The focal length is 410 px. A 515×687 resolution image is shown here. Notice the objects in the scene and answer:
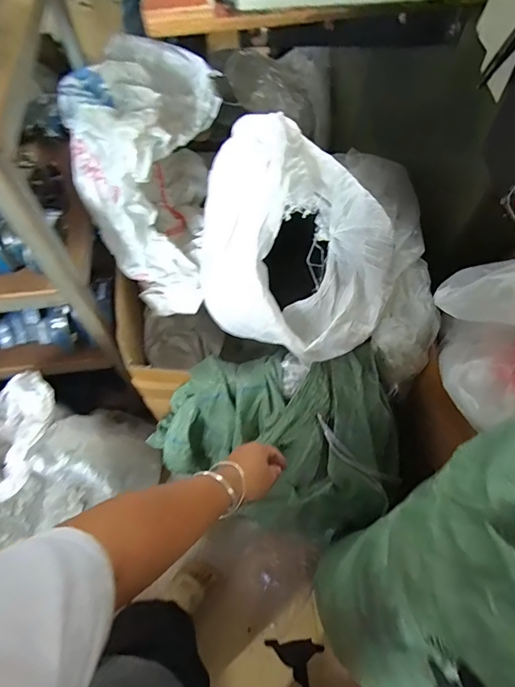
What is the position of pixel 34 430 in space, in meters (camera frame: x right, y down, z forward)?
(-0.370, 0.144, 0.685)

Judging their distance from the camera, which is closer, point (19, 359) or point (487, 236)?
point (487, 236)

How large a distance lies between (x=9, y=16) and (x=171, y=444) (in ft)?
2.674

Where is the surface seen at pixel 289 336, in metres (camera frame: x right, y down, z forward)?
(0.054, -0.011, 0.689)

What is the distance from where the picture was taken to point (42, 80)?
1.577 meters

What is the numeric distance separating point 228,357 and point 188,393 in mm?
243

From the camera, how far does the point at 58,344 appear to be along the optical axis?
3.373 feet

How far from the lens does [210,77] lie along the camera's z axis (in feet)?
2.789

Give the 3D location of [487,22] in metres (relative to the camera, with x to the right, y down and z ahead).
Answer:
(0.370, -0.515, 0.661)

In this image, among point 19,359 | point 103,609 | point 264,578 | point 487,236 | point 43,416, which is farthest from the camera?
point 264,578

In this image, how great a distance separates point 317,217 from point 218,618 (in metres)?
1.057

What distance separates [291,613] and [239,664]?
181mm

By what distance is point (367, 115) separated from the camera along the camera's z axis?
1322mm

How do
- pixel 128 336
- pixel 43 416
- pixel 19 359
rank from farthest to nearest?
pixel 19 359 → pixel 128 336 → pixel 43 416

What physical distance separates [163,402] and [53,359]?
30.0 cm

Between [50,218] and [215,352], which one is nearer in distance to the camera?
[50,218]

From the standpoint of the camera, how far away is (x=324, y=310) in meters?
0.707

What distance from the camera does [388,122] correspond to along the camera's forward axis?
126.8 cm

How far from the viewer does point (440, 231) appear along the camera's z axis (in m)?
0.985

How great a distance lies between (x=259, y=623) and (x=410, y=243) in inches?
41.03

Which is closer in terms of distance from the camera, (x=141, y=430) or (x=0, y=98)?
(x=0, y=98)

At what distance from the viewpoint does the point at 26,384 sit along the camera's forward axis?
78.8 cm

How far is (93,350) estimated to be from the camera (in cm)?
100.2
